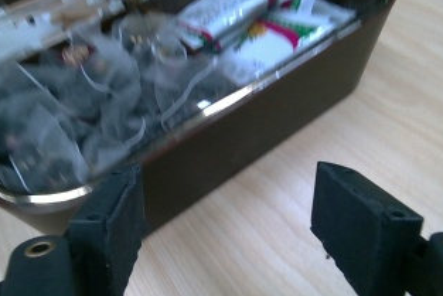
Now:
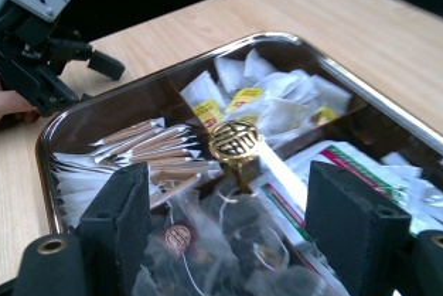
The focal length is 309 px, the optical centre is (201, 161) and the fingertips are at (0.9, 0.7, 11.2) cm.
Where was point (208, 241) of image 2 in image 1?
[108, 53]
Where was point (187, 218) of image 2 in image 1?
[87, 42]
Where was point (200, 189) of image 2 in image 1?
[102, 23]
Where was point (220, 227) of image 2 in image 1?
[120, 42]
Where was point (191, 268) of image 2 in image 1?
[90, 73]
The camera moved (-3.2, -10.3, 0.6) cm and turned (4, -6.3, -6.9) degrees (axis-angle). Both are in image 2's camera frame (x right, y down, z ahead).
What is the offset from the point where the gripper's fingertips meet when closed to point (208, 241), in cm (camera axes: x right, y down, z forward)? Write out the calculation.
Match in image 1: (108, 53)
Lens distortion: small
Corrected for the turn = (108, 53) rotated by (-4, 6.3, 6.9) degrees = (157, 71)
Disparity in y = 71 − 241 = -170 px
Pixels from centre = 71 − 161 = -90 px
Depth = (focal length × move down − pixels from centre × move ahead) / disparity = (309 × (-10.3) − (-90) × 0.6) / (-170) = (-3182.7 − (-54)) / (-170) = -3128.7 / (-170) = 18.4 cm
Right of the camera = (x − centre x) × depth / focal length = (208 − 201) × 18.4 / 309 = 0.4 cm
Down from the camera = (y − centre y) × depth / focal length = (241 − 161) × 18.4 / 309 = 4.8 cm
Offset = (right, down, depth) − fingertips = (0.4, 4.8, 18.4) − (0.9, 0.7, 11.2) = (-0.5, 4.1, 7.2) cm
If I closed now, would that point be between the fingertips? no
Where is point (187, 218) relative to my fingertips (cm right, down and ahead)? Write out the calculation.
Match in image 1: (87, 42)
Lens distortion: small
Corrected for the turn = (87, 42) rotated by (-4, 6.3, 6.9) degrees = (139, 59)
Disparity in y = 59 − 218 = -159 px
Pixels from centre = 59 − 161 = -102 px
Depth = (focal length × move down − pixels from centre × move ahead) / disparity = (309 × (-10.3) − (-102) × 0.6) / (-159) = (-3182.7 − (-61.2)) / (-159) = -3121.5 / (-159) = 19.6 cm
Right of the camera = (x − centre x) × depth / focal length = (187 − 201) × 19.6 / 309 = -0.9 cm
Down from the camera = (y − centre y) × depth / focal length = (218 − 161) × 19.6 / 309 = 3.6 cm
Offset = (right, down, depth) − fingertips = (-0.9, 3.6, 19.6) − (0.9, 0.7, 11.2) = (-1.8, 2.9, 8.4) cm
If I closed now, would that point be between the fingertips? no
